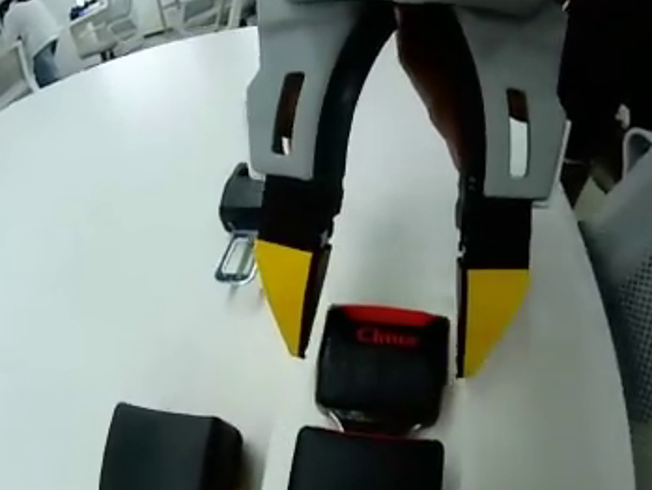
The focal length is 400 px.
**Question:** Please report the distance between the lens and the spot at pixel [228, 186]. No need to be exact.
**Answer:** Its depth is about 24 cm.

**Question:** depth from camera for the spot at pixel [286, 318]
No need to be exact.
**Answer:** It's about 15 cm away.

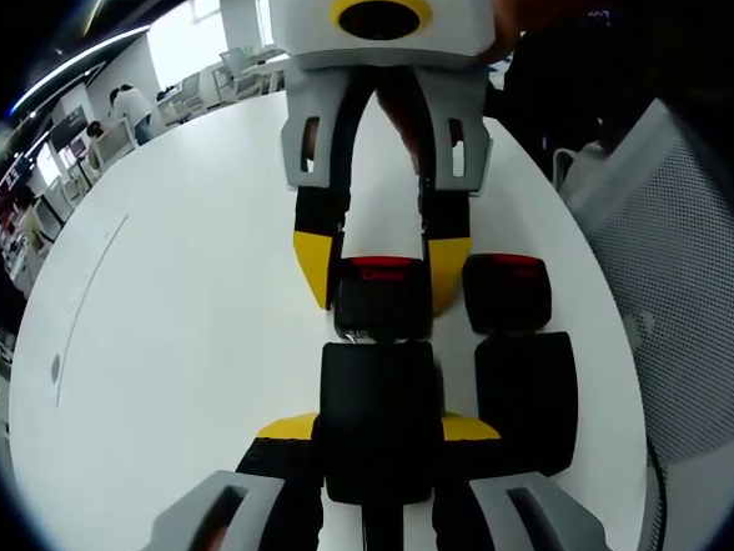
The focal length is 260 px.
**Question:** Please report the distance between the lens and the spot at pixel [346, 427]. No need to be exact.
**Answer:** Its depth is about 9 cm.

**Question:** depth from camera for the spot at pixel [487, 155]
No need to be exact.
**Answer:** It's about 11 cm away.

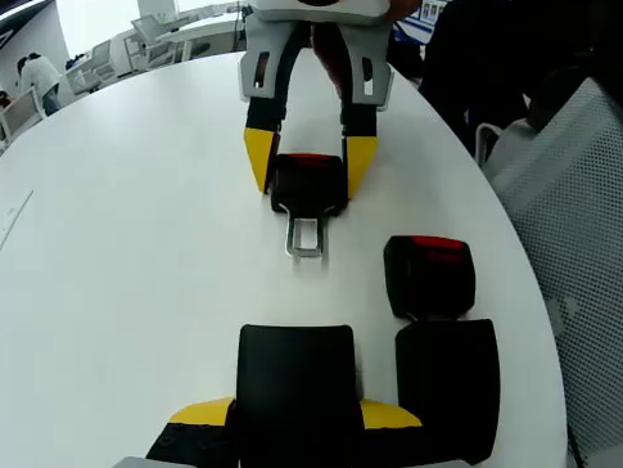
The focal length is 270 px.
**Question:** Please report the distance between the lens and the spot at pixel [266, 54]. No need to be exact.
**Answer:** Its depth is about 16 cm.

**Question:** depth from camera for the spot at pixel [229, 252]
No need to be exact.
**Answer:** It's about 17 cm away.

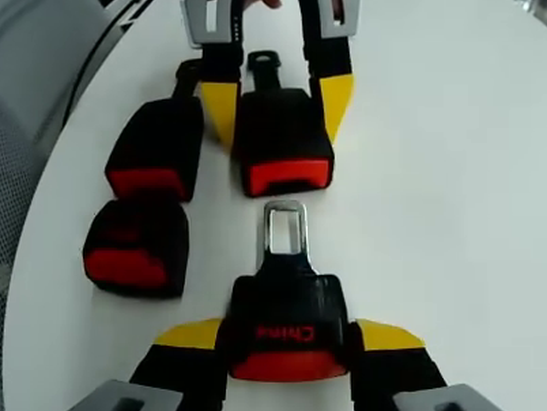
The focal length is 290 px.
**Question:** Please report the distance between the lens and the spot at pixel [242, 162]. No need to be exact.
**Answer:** Its depth is about 15 cm.

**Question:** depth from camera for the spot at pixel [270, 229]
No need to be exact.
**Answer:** It's about 16 cm away.

